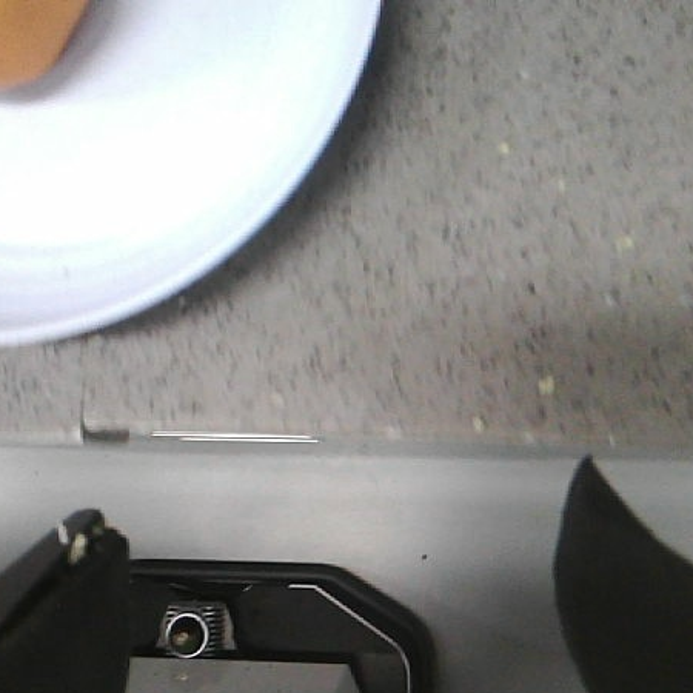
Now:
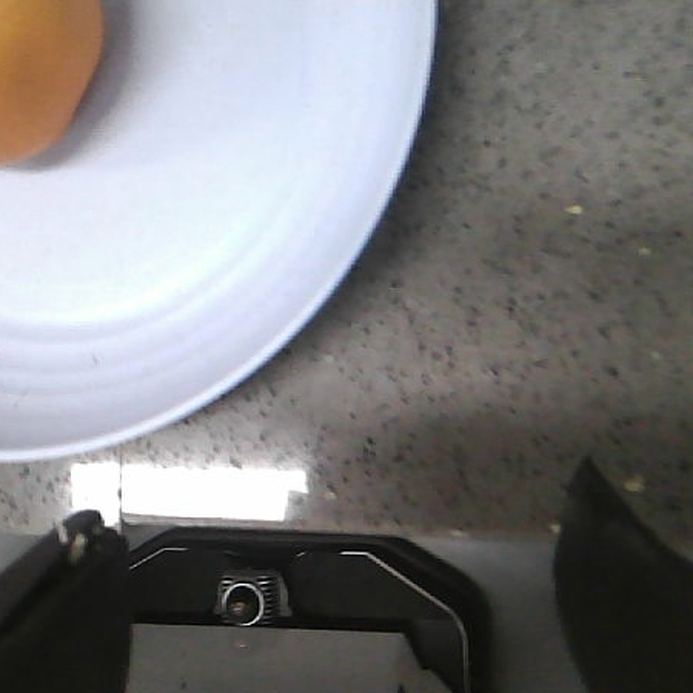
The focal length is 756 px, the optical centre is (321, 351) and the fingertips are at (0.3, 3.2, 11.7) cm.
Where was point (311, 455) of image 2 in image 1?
[263, 362]
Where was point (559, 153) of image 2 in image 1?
[492, 102]
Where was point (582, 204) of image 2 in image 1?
[510, 144]
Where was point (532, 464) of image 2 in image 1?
[458, 370]
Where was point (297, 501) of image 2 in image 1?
[249, 405]
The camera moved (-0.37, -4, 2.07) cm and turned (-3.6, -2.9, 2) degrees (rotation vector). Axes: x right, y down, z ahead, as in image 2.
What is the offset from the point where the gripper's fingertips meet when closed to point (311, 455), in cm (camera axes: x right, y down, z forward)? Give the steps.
In image 1: (263, 362)
Lens distortion: small
Corrected for the turn = (263, 362) rotated by (3.6, 2.9, -2) degrees = (301, 316)
Disparity in y = 316 - 455 = -139 px
Pixels from centre = 316 - 351 = -35 px
Depth = (focal length * move down - pixels from centre * move ahead) / disparity = (756 * (-4) - (-35) * 2.07) / (-139) = (-3024 - (-72.45)) / (-139) = -2951.55 / (-139) = 21.2 cm
Right of the camera = (x - centre x) * depth / focal length = (311 - 321) * 21.2 / 756 = -0.3 cm
Down from the camera = (y - centre y) * depth / focal length = (455 - 351) * 21.2 / 756 = 2.9 cm
From the fingertips = (right, down, depth) - fingertips = (-0.3, 2.9, 21.2) - (0.3, 3.2, 11.7) = (-0.6, -0.3, 9.5) cm
If I closed now, would that point be between the fingertips? no
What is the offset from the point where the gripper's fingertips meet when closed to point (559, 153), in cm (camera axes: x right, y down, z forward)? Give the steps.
In image 1: (492, 102)
Lens distortion: small
Corrected for the turn = (492, 102) rotated by (3.6, 2.9, -2) degrees = (527, 38)
Disparity in y = 38 - 153 = -115 px
Pixels from centre = 38 - 351 = -313 px
Depth = (focal length * move down - pixels from centre * move ahead) / disparity = (756 * (-4) - (-313) * 2.07) / (-115) = (-3024 - (-647.91)) / (-115) = -2376.09 / (-115) = 20.7 cm
Right of the camera = (x - centre x) * depth / focal length = (559 - 321) * 20.7 / 756 = 6.5 cm
Down from the camera = (y - centre y) * depth / focal length = (153 - 351) * 20.7 / 756 = -5.4 cm
From the fingertips = (right, down, depth) - fingertips = (6.5, -5.4, 20.7) - (0.3, 3.2, 11.7) = (6.2, -8.6, 9.0) cm
If I closed now, would that point be between the fingertips? no
